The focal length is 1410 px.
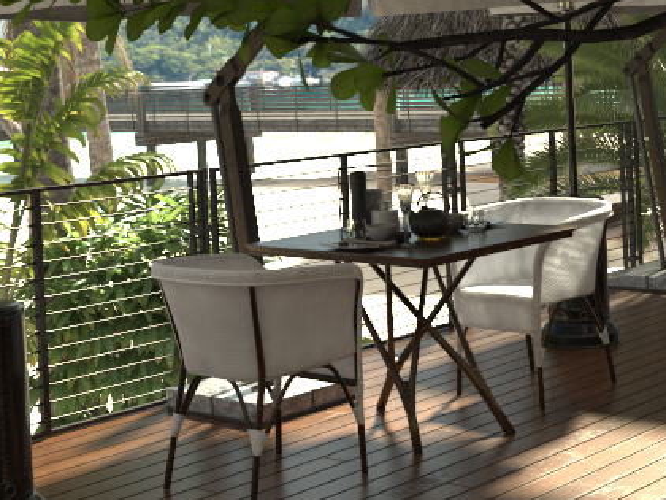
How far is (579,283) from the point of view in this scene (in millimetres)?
5888

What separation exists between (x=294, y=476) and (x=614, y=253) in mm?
19190

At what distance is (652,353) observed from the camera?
6.66 metres

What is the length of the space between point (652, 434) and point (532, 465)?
0.58 metres

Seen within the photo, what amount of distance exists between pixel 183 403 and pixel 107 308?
22.7 ft

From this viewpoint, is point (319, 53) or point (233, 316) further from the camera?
point (233, 316)

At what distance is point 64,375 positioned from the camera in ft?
39.2

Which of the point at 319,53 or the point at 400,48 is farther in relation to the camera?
the point at 319,53

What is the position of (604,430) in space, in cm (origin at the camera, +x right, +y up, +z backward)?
(103, -68, -538)

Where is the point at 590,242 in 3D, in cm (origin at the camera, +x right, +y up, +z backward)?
(108, 3, -589)

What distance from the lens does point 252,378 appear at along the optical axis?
472 cm

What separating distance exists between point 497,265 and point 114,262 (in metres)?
6.07

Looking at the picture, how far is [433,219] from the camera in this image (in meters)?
5.34

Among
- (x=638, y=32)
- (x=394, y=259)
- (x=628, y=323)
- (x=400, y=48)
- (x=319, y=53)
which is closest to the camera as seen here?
(x=638, y=32)

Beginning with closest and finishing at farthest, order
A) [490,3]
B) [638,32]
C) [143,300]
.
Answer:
[638,32], [490,3], [143,300]

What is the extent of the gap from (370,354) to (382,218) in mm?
1620

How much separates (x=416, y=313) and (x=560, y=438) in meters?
0.72

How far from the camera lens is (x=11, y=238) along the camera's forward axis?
11.6m

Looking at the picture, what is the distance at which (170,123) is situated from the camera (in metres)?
47.3

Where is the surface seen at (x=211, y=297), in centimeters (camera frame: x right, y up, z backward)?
(-39, -15, -466)

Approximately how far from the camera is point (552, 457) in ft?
16.7

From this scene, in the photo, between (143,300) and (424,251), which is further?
(143,300)

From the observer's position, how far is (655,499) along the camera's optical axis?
179 inches
